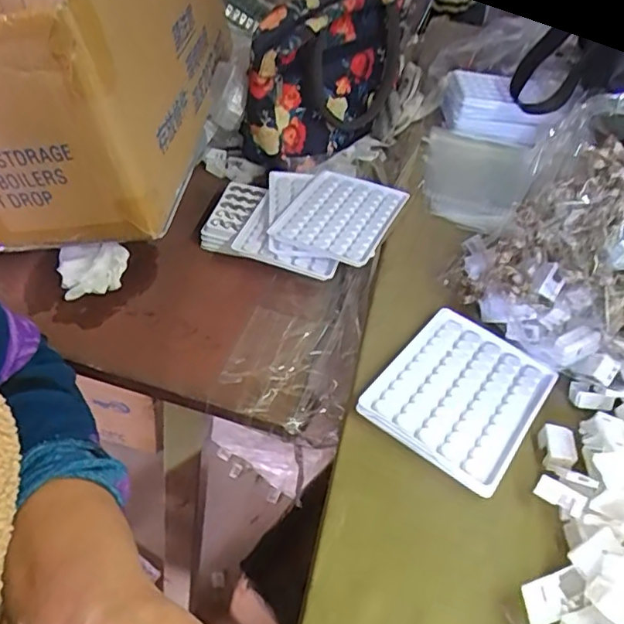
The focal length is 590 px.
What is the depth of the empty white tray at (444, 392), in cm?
40.2
